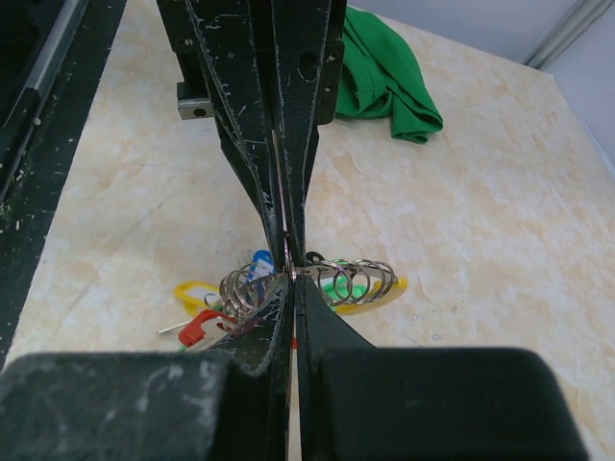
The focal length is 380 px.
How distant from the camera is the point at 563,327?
38.5 cm

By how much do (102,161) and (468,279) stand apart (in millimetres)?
351

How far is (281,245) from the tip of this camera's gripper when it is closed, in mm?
18

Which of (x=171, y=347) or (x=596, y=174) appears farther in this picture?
(x=596, y=174)

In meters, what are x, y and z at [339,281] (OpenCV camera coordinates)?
(0.014, 0.021, 0.164)

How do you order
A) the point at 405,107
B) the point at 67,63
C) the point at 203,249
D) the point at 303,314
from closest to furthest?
the point at 303,314
the point at 203,249
the point at 67,63
the point at 405,107

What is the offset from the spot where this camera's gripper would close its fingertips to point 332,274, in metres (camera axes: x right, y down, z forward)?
(0.015, -0.003, 0.011)

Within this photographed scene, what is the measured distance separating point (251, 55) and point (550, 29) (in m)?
0.788

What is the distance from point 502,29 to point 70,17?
0.683 m

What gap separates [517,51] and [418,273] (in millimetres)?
609

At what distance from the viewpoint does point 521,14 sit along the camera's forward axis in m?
0.656

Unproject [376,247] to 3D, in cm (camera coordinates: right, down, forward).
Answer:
(6.5, 1.3, 35.4)

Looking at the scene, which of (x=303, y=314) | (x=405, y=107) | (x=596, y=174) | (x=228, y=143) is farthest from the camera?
(x=596, y=174)

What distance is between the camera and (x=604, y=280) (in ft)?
1.465

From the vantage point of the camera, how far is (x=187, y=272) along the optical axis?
0.283m

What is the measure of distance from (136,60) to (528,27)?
26.73 inches

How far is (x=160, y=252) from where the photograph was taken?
0.284 meters

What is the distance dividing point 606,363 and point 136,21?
60.7 centimetres

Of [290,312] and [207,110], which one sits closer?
[290,312]

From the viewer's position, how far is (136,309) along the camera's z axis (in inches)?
10.16

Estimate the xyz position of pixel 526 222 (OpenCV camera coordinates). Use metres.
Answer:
(0.264, -0.014, 0.451)

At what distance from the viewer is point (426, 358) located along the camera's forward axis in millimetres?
34

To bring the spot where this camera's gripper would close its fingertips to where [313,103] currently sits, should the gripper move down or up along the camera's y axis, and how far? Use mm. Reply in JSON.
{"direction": "up", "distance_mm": 69}

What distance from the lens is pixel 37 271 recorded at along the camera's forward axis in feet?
0.817

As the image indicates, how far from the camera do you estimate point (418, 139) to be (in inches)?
17.83

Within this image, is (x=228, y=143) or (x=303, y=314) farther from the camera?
(x=228, y=143)

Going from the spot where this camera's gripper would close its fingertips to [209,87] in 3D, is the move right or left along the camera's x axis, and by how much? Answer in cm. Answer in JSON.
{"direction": "left", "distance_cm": 3.8}
